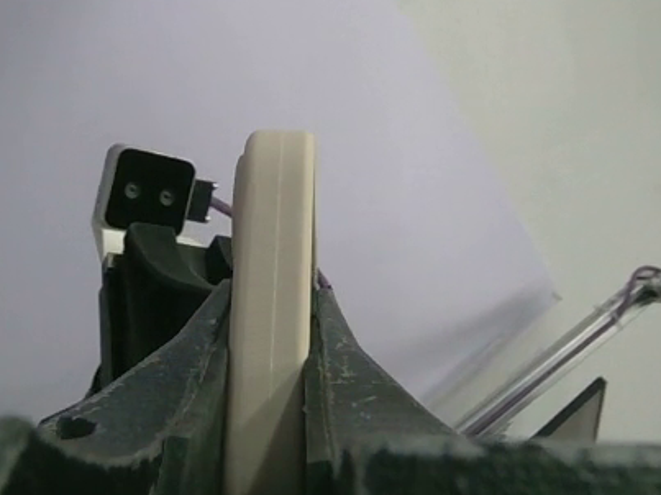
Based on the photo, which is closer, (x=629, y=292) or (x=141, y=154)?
(x=141, y=154)

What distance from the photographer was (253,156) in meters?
0.122

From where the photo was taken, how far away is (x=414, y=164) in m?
0.969

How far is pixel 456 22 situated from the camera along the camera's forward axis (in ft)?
3.327

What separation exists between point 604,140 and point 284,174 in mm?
1087

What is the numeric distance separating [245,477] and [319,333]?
0.96 inches

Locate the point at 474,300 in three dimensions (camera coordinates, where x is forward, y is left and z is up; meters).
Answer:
(1.005, -0.201, -0.074)

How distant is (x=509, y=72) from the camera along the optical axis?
1.045 metres

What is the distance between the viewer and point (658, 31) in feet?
3.727

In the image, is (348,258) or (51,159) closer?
(51,159)

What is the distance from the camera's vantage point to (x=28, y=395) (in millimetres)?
798

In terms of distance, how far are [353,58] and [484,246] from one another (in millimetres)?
321

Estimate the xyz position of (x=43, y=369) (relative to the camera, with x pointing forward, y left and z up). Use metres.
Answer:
(0.803, 0.328, -0.139)

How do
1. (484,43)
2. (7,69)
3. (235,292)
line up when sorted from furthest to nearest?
(484,43), (7,69), (235,292)

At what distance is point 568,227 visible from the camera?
108.7cm

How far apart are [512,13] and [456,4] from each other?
0.310 feet

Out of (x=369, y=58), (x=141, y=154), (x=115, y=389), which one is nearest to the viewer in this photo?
(x=115, y=389)

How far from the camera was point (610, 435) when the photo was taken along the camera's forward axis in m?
1.104

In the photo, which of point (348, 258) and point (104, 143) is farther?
point (348, 258)

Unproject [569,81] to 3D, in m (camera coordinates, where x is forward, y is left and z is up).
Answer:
(1.081, -0.365, 0.255)

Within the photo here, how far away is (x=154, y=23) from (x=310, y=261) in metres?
0.812

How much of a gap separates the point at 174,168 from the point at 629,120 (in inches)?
37.58

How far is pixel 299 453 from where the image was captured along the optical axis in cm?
10.2
